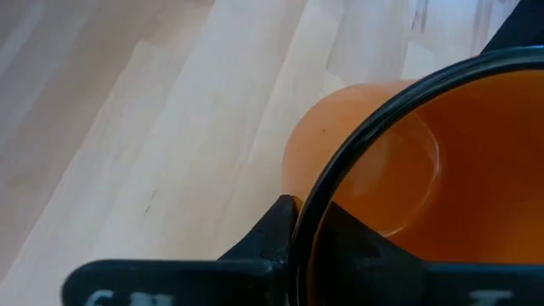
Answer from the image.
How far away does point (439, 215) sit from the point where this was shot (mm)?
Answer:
Roughly 137 mm from the viewpoint.
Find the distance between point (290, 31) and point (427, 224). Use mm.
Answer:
Estimated: 264 mm.
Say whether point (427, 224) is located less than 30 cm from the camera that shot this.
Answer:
Yes
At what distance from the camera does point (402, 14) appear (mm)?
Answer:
Roughly 374 mm.
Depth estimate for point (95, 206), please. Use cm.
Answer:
Roughly 23.4 cm from the viewpoint.
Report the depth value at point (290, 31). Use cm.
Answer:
32.2 cm.
